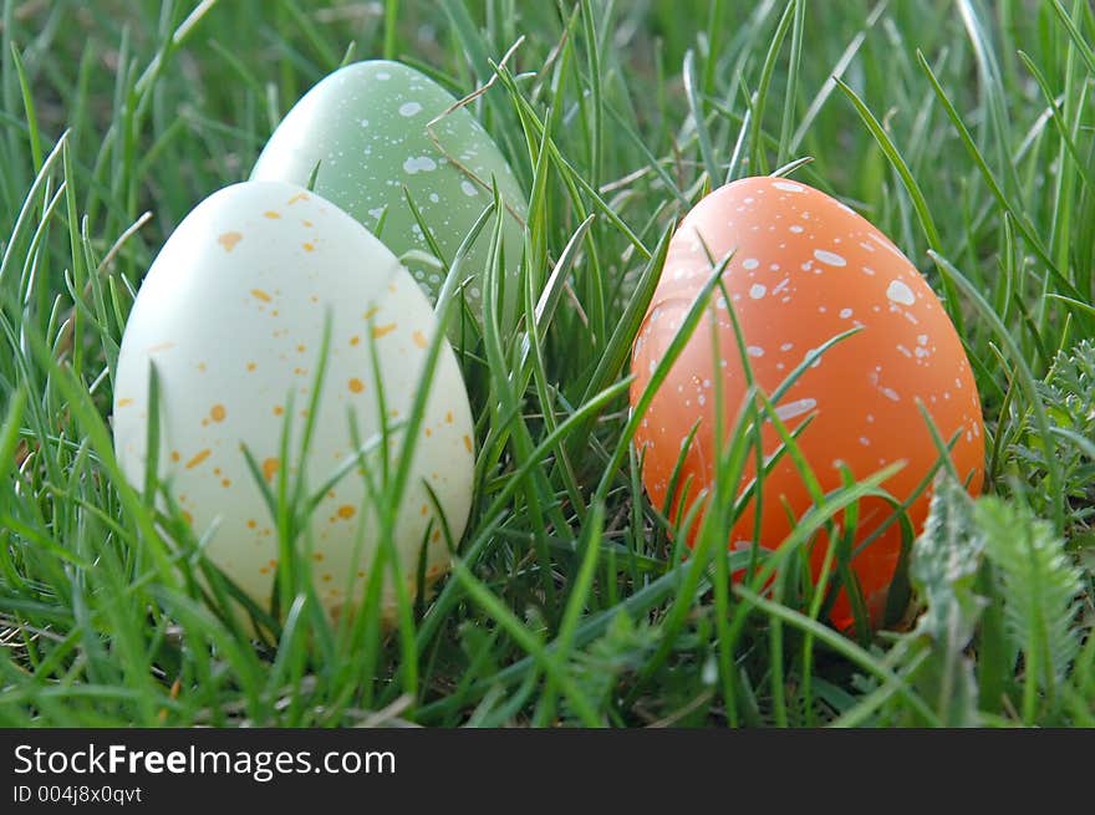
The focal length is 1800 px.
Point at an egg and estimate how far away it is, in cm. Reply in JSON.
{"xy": [836, 390], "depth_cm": 22.3}
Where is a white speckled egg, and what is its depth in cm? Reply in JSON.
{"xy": [266, 380], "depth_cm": 21.2}
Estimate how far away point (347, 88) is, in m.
0.275
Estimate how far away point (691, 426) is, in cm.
22.9
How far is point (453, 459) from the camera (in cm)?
22.4
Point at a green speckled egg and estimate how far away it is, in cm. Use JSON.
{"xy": [401, 157], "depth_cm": 27.0}
